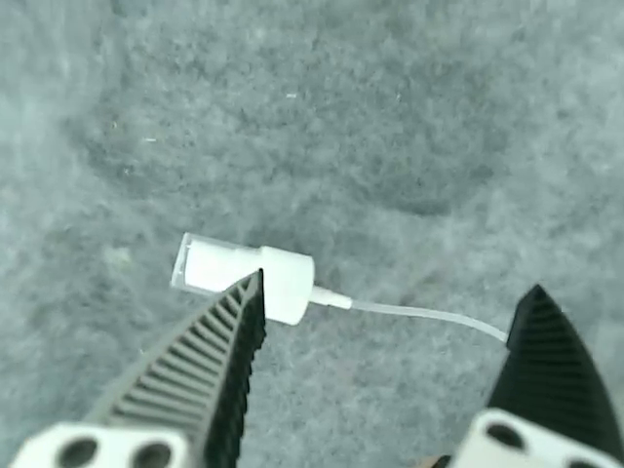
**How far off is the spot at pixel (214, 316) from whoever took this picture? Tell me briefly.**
0.110 m.

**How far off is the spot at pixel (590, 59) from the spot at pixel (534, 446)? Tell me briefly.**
Just about 0.125 m.

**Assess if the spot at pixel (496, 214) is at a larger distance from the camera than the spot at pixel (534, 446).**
Yes

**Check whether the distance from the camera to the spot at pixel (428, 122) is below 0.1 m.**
No

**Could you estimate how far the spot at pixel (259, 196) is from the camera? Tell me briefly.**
Maybe 0.142 m.

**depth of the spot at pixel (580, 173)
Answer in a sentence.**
That's 0.151 m.

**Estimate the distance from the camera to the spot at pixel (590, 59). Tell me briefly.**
Somewhere near 0.140 m.

